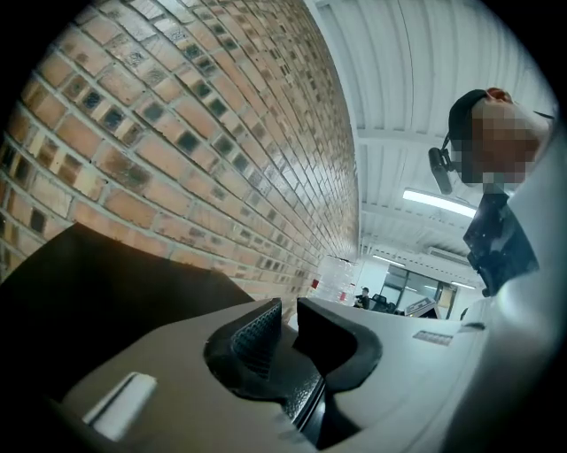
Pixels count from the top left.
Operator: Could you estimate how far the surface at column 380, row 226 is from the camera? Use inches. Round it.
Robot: 129 in.
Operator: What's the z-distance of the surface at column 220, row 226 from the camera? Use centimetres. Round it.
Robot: 36 cm.
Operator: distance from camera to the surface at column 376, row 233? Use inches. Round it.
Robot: 145 in.
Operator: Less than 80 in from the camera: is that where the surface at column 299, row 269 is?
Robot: Yes.
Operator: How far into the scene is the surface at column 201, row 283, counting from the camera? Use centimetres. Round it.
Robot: 25 cm.
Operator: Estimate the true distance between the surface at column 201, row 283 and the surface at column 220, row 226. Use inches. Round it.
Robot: 7 in.
